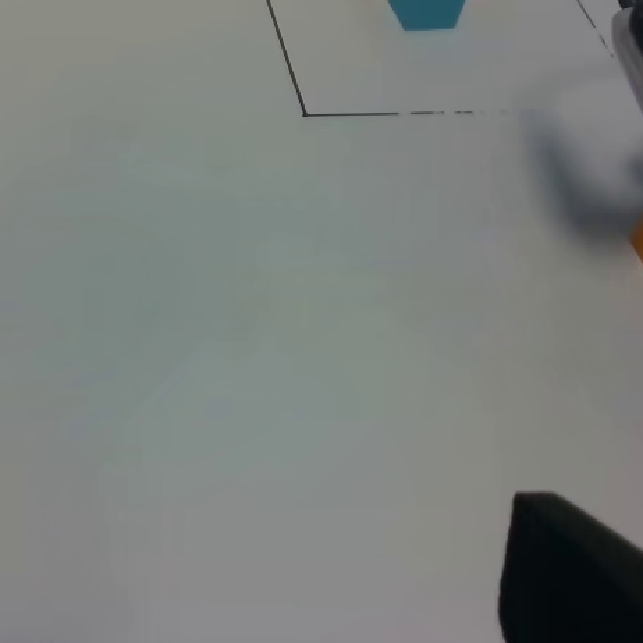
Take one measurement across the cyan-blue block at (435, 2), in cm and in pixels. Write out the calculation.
True size ≈ 4.9 cm
Opposite edges: (390, 2), (464, 2)
Size in pixels = 464 - 390 = 74 px
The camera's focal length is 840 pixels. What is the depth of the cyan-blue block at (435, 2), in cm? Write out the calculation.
Distance from the camera = focal length × true size / size in pixels = 840 × 4.9 / 74 = 55.6 cm
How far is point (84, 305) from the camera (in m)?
0.402
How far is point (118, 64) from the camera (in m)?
0.515
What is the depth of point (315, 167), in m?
0.484
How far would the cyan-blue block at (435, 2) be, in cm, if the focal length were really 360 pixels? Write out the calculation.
Distance from the camera = focal length × true size / size in pixels = 360 × 4.9 / 74 = 23.8 cm
